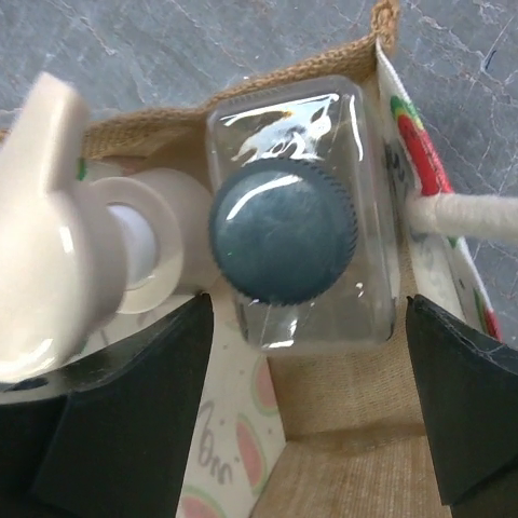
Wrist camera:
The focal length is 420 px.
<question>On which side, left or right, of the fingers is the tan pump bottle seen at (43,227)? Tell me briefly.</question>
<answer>Left.</answer>
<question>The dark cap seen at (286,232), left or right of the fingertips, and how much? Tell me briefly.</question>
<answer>That's 4mm to the left.</answer>
